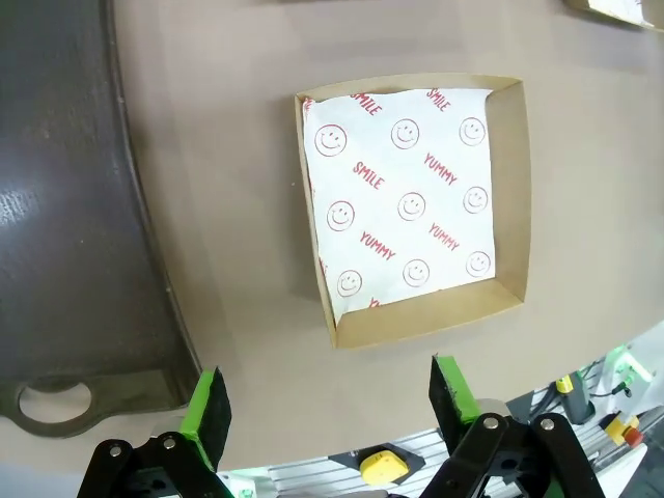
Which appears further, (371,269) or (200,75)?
(371,269)

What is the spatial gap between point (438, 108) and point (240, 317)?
17.8 centimetres

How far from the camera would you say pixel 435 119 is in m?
0.209

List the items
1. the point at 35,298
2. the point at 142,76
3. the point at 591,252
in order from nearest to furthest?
the point at 142,76, the point at 35,298, the point at 591,252

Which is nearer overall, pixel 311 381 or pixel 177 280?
pixel 177 280

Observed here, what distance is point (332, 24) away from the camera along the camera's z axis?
183mm

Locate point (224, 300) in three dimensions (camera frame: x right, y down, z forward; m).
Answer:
(-0.066, 0.029, 0.225)

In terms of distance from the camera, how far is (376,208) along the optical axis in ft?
0.727

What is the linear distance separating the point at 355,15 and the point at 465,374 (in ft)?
0.873

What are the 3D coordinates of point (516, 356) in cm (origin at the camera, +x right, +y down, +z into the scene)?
(15.5, 8.6, 28.1)

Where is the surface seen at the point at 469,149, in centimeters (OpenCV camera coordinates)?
(8.7, -6.5, 21.9)

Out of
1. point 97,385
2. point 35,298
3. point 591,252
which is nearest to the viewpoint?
point 35,298

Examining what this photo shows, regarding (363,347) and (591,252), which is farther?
(591,252)

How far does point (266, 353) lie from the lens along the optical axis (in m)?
0.242

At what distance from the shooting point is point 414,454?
1.663ft

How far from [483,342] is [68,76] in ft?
1.107

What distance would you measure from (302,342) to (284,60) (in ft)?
0.572

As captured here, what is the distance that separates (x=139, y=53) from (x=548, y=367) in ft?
1.299

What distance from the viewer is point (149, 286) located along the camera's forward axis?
0.212 meters

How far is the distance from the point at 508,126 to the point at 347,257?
12.9cm

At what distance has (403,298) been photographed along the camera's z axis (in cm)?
24.3

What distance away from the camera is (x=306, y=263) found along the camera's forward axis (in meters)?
0.226

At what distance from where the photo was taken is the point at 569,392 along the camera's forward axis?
1.566ft
